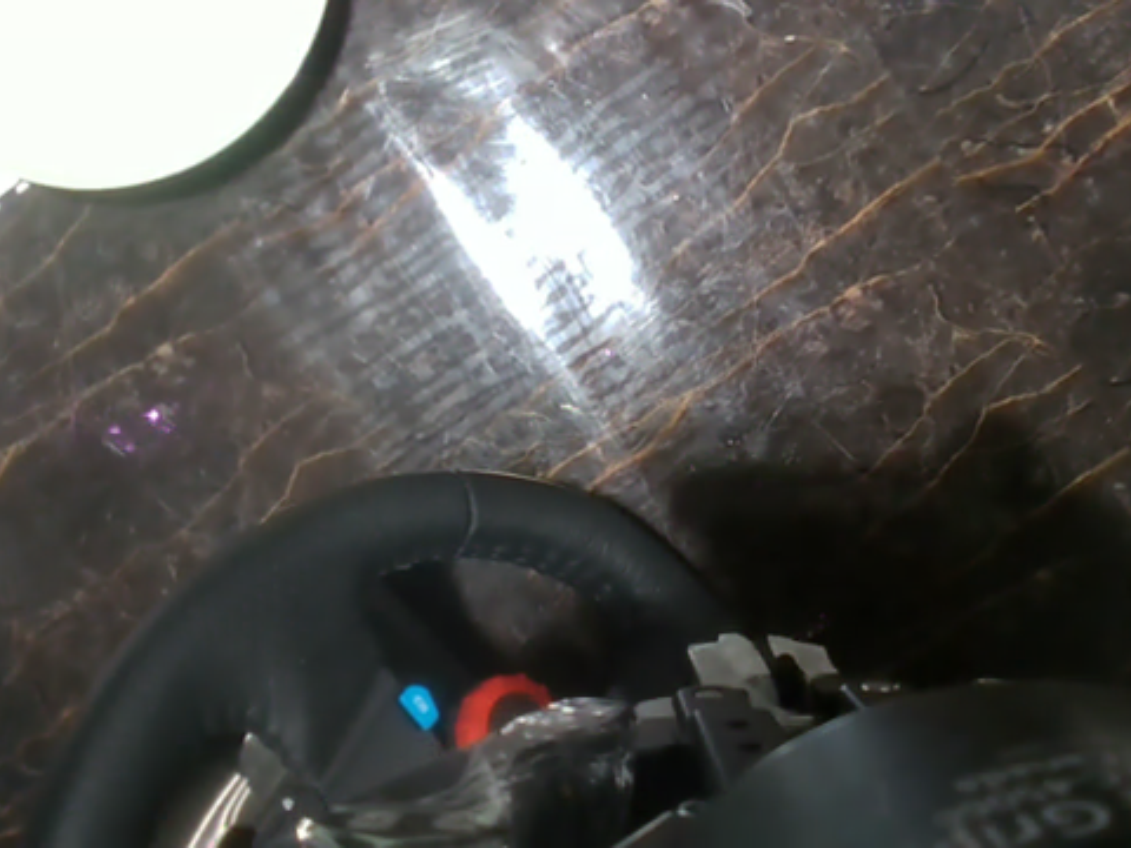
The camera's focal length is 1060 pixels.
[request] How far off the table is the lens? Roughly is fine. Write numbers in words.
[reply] Forty-six centimetres
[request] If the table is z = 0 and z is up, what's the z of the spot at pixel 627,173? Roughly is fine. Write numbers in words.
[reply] Zero centimetres
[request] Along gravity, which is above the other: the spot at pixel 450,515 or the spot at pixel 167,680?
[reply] The spot at pixel 167,680
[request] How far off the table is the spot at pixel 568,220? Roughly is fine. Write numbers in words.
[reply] Zero centimetres
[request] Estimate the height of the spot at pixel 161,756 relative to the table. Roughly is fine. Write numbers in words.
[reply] Eighteen centimetres
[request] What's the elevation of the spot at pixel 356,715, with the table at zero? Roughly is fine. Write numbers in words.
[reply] Sixteen centimetres
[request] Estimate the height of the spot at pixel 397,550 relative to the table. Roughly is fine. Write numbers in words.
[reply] Sixteen centimetres
